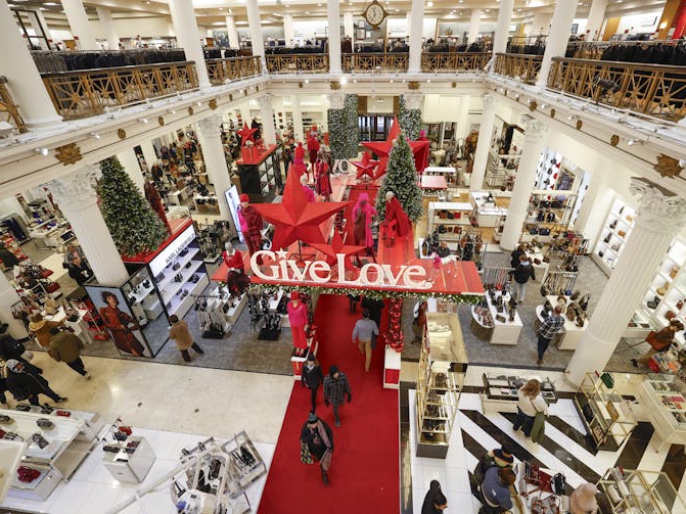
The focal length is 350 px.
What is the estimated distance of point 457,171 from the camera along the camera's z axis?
19.5 meters

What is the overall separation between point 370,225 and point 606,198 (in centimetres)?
912

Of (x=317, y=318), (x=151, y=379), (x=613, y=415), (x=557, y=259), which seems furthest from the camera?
(x=557, y=259)

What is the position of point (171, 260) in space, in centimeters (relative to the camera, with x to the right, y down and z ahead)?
(-476, 8, 992)

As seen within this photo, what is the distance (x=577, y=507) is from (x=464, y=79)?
48.5 feet

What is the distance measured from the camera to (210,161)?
13.2 m

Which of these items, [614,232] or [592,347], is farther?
[614,232]

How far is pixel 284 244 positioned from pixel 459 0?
77.9 ft

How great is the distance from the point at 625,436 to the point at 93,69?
12197 mm

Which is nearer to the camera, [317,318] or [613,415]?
[613,415]

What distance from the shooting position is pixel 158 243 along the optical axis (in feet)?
30.2

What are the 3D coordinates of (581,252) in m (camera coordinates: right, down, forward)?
(8.43, -0.15, 12.00)

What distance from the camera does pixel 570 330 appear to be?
8.19 meters

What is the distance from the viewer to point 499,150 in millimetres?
20458

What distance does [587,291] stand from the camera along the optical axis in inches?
408

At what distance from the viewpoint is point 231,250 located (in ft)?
24.5

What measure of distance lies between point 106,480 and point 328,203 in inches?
245

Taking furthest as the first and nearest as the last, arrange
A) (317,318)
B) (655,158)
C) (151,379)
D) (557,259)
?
(557,259) > (317,318) > (151,379) > (655,158)

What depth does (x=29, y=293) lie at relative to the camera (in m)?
10.3

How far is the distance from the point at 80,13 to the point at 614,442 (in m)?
20.2

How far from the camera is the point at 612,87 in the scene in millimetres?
5855

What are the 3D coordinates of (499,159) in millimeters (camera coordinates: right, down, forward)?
(8283, -5133, 18110)

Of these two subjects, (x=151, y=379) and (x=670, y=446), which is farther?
(x=151, y=379)
